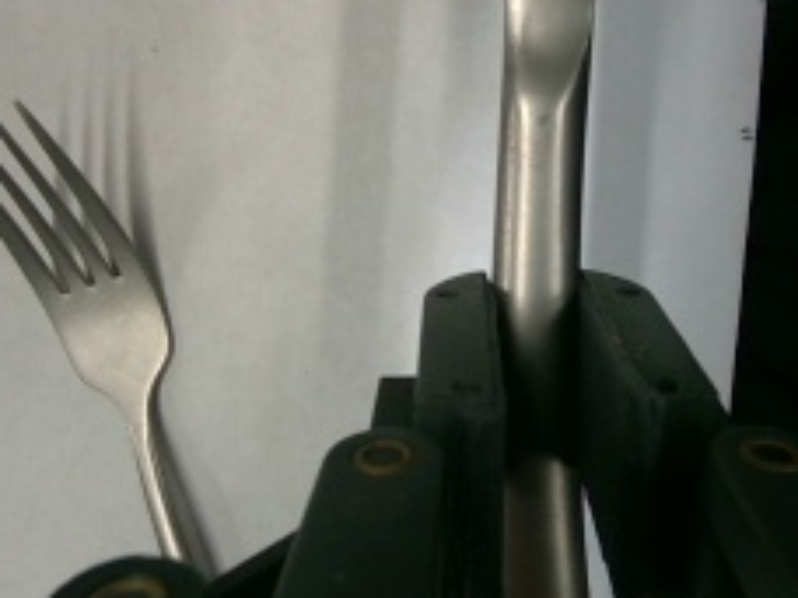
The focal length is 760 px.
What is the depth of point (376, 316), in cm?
16.4
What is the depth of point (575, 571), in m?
0.08
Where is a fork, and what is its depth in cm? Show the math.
Position in the image: (96, 288)
Opposite edges: (69, 354), (158, 305)
Size in pixels = sqrt((158 - 69)^2 + (354 - 305)^2) = 102 px
Physical size: about 2.3 cm
Depth = focal length * physical size / size in pixels = 760 * 2.3 / 102 = 17.1 cm
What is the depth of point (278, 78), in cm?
16.3
